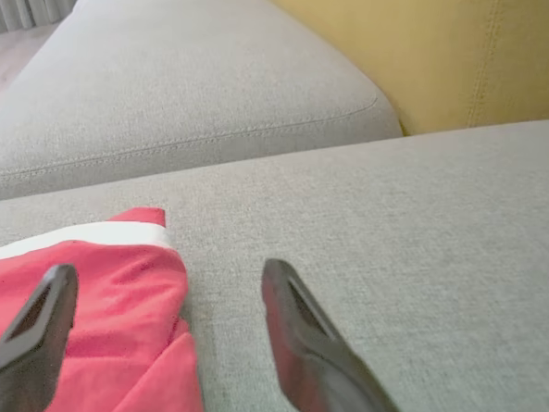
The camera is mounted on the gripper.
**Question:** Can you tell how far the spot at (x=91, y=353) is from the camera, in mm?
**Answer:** The camera is 157 millimeters from the spot at (x=91, y=353).

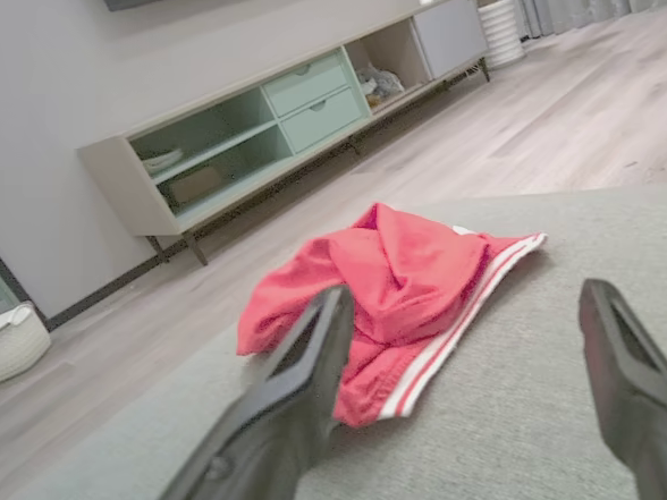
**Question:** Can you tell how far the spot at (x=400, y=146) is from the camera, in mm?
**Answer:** The camera is 2530 millimeters from the spot at (x=400, y=146).

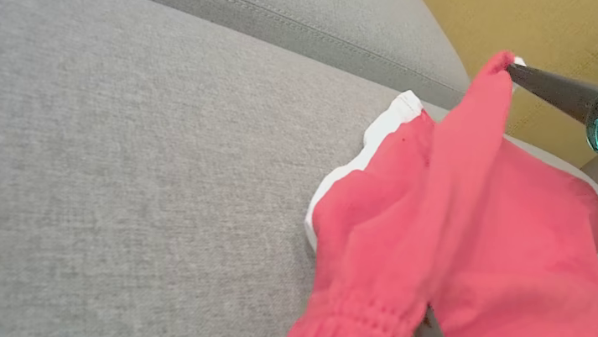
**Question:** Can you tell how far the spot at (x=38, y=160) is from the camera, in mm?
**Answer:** The camera is 159 millimeters from the spot at (x=38, y=160).

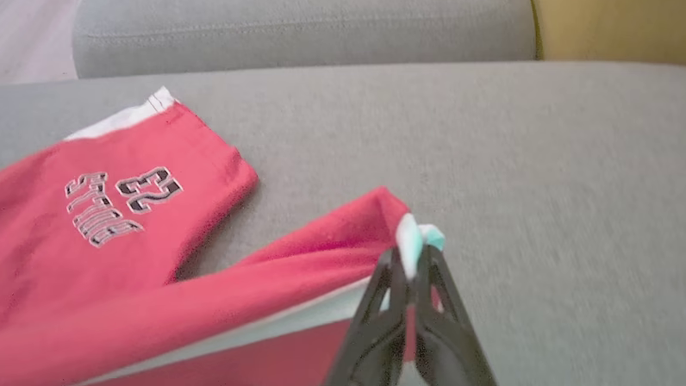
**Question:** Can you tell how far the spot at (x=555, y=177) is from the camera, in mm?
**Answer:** The camera is 268 millimeters from the spot at (x=555, y=177).

